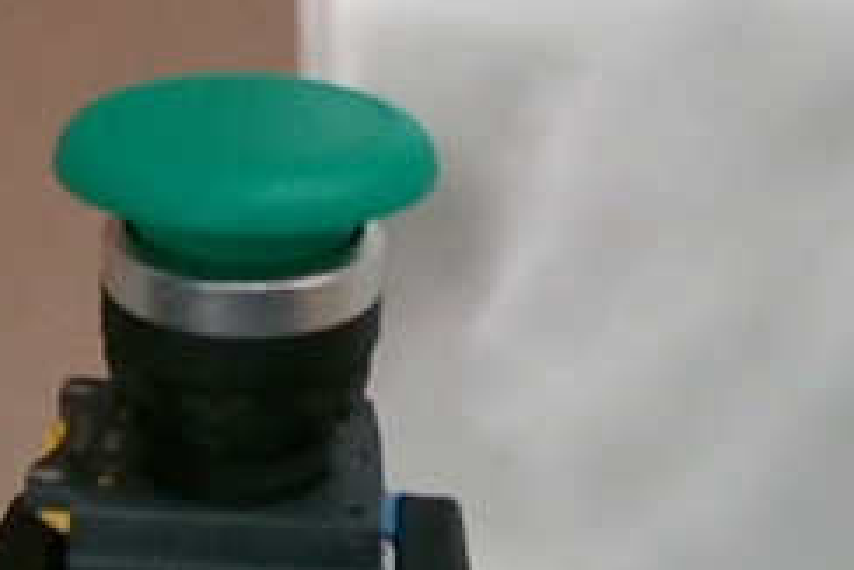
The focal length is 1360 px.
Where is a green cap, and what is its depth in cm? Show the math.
Position in the image: (246, 176)
Edge pixels: (61, 176), (435, 176)
Span in the image = 435 - 61 = 374 px
Real span ≈ 3.9 cm
Depth = focal length · real span / span in the image = 1360 · 3.9 / 374 = 14.2 cm
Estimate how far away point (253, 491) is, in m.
0.140
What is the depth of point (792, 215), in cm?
24.5
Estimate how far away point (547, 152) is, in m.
0.255
